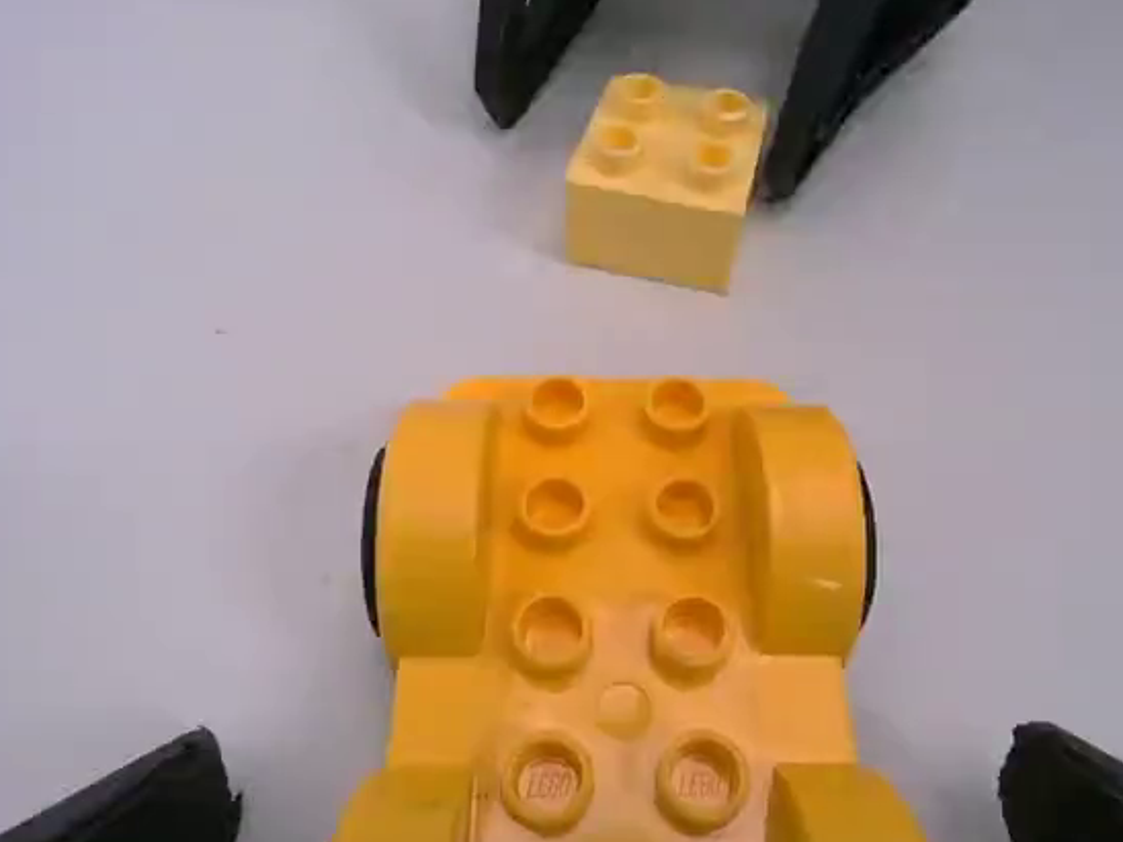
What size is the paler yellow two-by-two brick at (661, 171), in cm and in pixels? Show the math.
Real span: about 3.8 cm
Edge pixels: (638, 276), (681, 86)
Apparent span = sqrt((681 - 638)^2 + (276 - 86)^2) = 195 px
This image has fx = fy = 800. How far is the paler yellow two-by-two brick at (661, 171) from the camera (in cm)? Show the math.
Distance = focal length * real span / apparent span = 800 * 3.8 / 195 = 15.6 cm
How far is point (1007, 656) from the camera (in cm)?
11.7
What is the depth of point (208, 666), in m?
0.111
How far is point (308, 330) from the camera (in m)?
0.145
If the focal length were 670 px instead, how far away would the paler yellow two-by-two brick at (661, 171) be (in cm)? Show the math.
Distance = focal length * real span / apparent span = 670 * 3.8 / 195 = 13.1 cm
